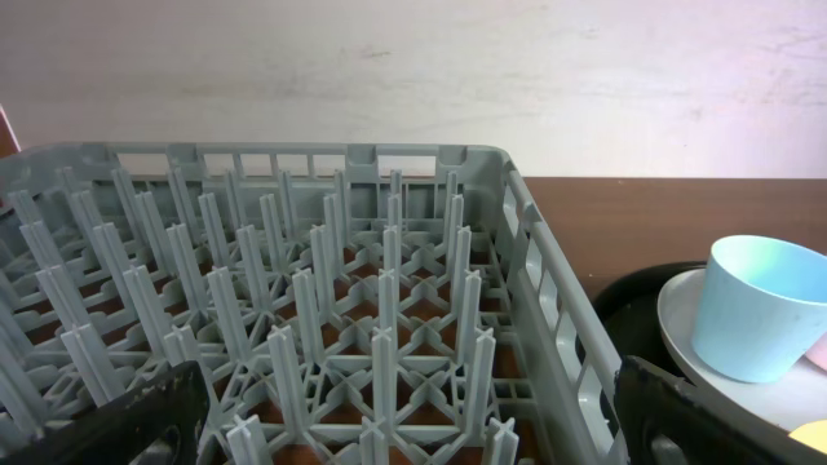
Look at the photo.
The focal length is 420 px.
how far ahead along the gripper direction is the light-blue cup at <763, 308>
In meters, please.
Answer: That'd be 0.150 m.
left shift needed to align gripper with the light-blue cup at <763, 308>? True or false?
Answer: false
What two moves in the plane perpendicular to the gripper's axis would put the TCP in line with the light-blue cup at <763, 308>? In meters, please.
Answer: The gripper should go 0.226 m to the right and 0.089 m down.
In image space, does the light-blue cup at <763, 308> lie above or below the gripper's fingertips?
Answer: In the picture, the light-blue cup at <763, 308> is above the gripper's fingertips.
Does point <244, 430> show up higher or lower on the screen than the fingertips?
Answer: Point <244, 430> is lower in the picture.
